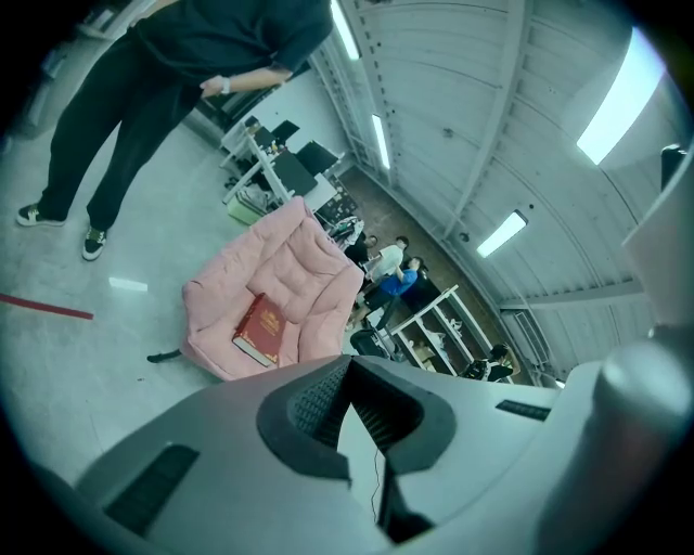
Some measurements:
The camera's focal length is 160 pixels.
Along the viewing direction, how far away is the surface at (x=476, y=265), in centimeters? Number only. 304.4
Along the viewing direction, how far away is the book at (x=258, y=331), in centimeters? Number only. 51.3
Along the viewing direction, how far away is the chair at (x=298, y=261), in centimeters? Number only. 83.4
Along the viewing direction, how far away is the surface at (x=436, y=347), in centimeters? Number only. 257.8
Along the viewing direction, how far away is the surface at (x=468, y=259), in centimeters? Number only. 312.5
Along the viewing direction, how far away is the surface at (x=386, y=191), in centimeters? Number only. 404.4
